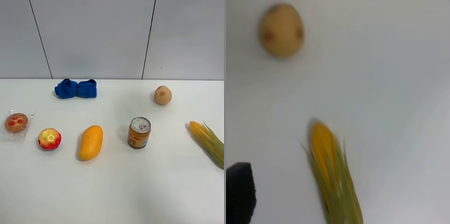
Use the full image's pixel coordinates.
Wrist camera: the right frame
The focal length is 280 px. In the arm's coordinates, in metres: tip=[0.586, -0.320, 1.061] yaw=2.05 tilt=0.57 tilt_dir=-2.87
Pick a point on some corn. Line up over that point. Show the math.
Corn: pixel (333, 177)
Where the gripper would land: (341, 167)
Gap right in the image: about -0.011 m
Gap up in the image: about -0.012 m
Image right, in the arm's axes = (cos(yaw), sin(yaw)) = (cos(2.05), sin(2.05)) = (-0.461, 0.887)
Image up, in the arm's axes = (-sin(yaw), cos(yaw)) = (-0.887, -0.461)
Move = gap right * image right + gap up * image up = -0.011 * (-0.461, 0.887) + (-0.012) * (-0.887, -0.461) = (0.016, -0.004) m
New position = tip + move = (0.586, -0.320) + (0.016, -0.004) = (0.602, -0.324) m
Distance to move = sqrt(0.016^2 + (-0.004)^2) = 0.016 m
Lined up to begin with (within 0.02 m)? 0.016 < 0.02, so yes
